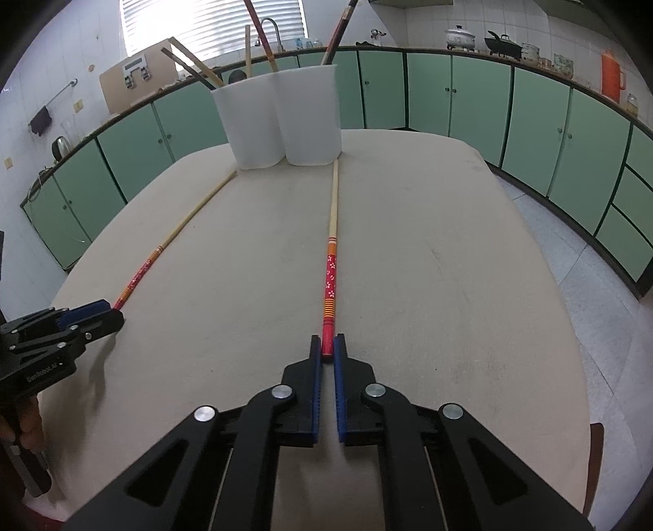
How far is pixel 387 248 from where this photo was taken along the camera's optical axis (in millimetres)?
169

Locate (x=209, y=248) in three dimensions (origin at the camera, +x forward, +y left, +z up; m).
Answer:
(0.197, 0.100, 0.025)

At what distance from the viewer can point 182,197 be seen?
0.290m

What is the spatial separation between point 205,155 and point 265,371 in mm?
459

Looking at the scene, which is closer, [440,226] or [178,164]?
[440,226]

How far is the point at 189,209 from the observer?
0.258 m

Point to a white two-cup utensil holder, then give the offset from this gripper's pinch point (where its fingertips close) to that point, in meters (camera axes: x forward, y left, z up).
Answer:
[282,119], offset (0.112, 0.051, 0.217)

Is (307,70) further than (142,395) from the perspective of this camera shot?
Yes

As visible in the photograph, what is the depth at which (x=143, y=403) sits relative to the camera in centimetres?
10.8

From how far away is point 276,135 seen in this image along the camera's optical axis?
271mm

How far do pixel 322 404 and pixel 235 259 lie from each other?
0.126 meters

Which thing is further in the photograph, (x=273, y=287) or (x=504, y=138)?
(x=504, y=138)

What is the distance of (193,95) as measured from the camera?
1.040 m

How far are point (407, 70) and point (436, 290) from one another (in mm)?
2154

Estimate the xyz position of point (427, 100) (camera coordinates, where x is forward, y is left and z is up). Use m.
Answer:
(1.429, -0.769, 1.340)

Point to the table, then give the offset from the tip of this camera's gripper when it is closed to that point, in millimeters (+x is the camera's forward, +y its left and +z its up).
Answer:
[449, 266], offset (21, -80, 44)

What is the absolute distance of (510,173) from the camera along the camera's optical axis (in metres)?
1.135

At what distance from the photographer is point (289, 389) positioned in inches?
3.16

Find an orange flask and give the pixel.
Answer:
[610,72]

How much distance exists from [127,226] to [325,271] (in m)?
0.317
